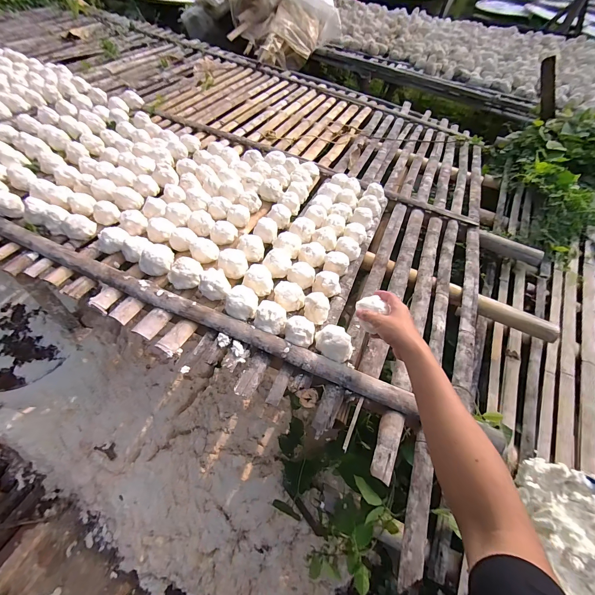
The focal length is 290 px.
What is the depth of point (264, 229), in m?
0.86
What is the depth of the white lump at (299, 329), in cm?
66.7
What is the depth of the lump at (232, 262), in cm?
77.7
